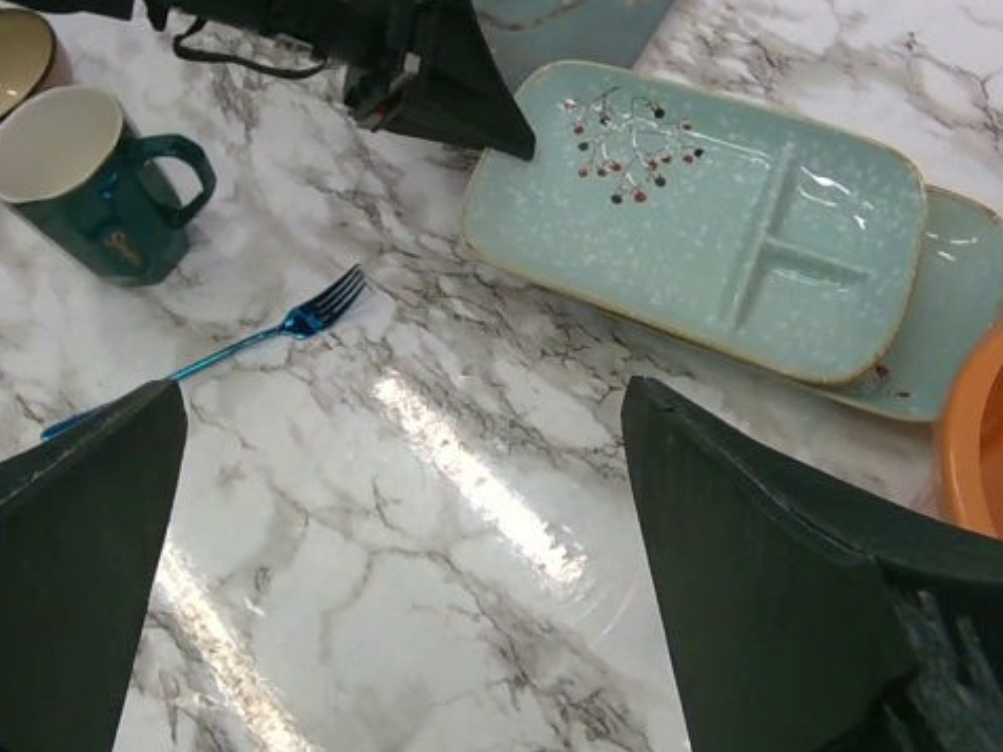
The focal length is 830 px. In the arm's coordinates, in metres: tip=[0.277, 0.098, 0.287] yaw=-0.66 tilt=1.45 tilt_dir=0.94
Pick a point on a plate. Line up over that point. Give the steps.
Plate: pixel (750, 231)
Going straight down, the gripper lands at: (536, 653)
Error right in the image ≈ 0.124 m
Error up in the image ≈ 0.184 m
Image right, in the arm's axes = (cos(yaw), sin(yaw)) = (cos(-0.66), sin(-0.66)) = (0.790, -0.613)
Image up, in the arm's axes = (-sin(yaw), cos(yaw)) = (0.613, 0.790)
Move = error right × image right + error up × image up = 0.124 × (0.790, -0.613) + 0.184 × (0.613, 0.790) = (0.211, 0.069) m
Target = tip + move = (0.277, 0.098) + (0.211, 0.069) = (0.488, 0.167) m
Distance to move = √(0.211² + 0.069²) = 0.222 m
Lined up before moving (within 0.02 m)? 0.222 ≥ 0.02, so no
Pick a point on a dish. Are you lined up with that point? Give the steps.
Dish: pixel (961, 290)
Going straight down, the gripper lands at: (536, 653)
Error right in the image ≈ 0.217 m
Error up in the image ≈ 0.147 m
Image right, in the arm's axes = (cos(yaw), sin(yaw)) = (cos(-0.66), sin(-0.66)) = (0.790, -0.613)
Image up, in the arm's axes = (-sin(yaw), cos(yaw)) = (0.613, 0.790)
Move = error right × image right + error up × image up = 0.217 × (0.790, -0.613) + 0.147 × (0.613, 0.790) = (0.262, -0.017) m
Target = tip + move = (0.277, 0.098) + (0.262, -0.017) = (0.539, 0.081) m
Distance to move = √(0.262² + (-0.017)²) = 0.263 m
Lined up (within 0.02 m)? 0.263 ≥ 0.02, so no
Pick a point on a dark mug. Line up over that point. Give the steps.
Dark mug: pixel (64, 159)
Going straight down, the gripper lands at: (536, 653)
Error right in the image ≈ -0.232 m
Error up in the image ≈ 0.242 m
Image right, in the arm's axes = (cos(yaw), sin(yaw)) = (cos(-0.66), sin(-0.66)) = (0.790, -0.613)
Image up, in the arm's axes = (-sin(yaw), cos(yaw)) = (0.613, 0.790)
Move = error right × image right + error up × image up = -0.232 × (0.790, -0.613) + 0.242 × (0.613, 0.790) = (-0.035, 0.333) m
Target = tip + move = (0.277, 0.098) + (-0.035, 0.333) = (0.242, 0.431) m
Distance to move = √((-0.035)² + 0.333²) = 0.335 m
Lined up before moving (within 0.02 m)? 0.335 ≥ 0.02, so no
